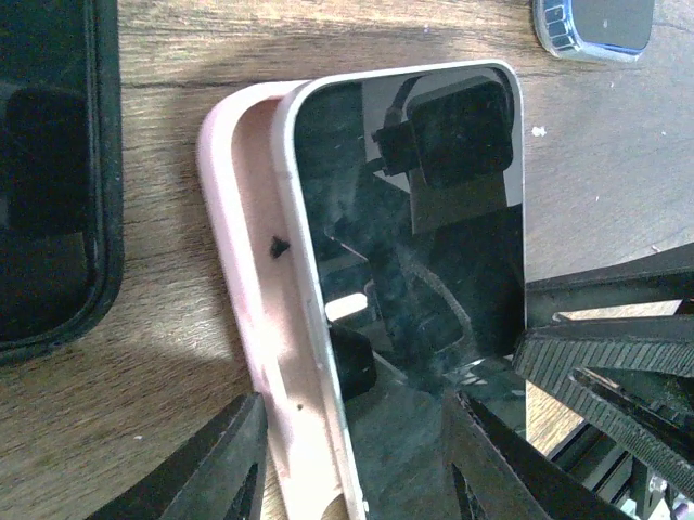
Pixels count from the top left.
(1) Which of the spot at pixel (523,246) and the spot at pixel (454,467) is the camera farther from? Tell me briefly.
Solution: I'd go with the spot at pixel (523,246).
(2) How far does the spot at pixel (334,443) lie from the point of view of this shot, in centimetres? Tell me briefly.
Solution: I'd estimate 10.1 centimetres.
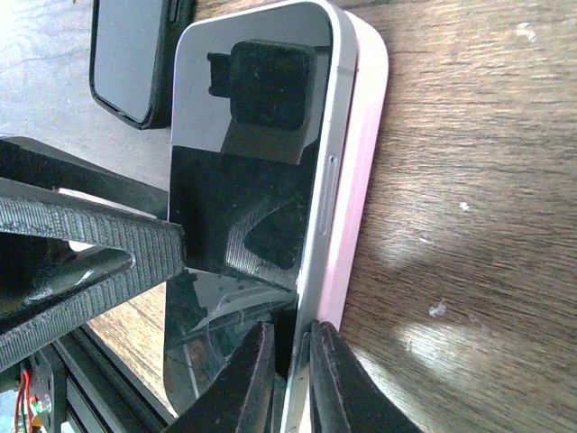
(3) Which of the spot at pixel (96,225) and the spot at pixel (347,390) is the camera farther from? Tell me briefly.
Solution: I'd go with the spot at pixel (96,225).
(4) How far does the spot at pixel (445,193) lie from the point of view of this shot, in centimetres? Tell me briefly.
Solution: I'd estimate 8.2 centimetres.
